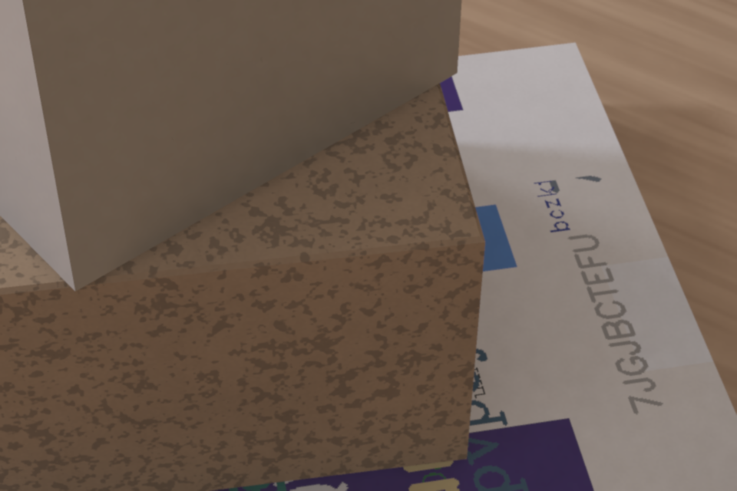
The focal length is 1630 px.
estimated depth of the surface at 561,313 ... 354 mm
point-to-point distance the surface at 322,475–the surface at 561,313 ... 67 mm
the surface at 70,34 or the surface at 483,336 in front ... The surface at 70,34
the surface at 361,211 depth ... 285 mm
the surface at 483,336 to the surface at 361,211 dist ... 74 mm
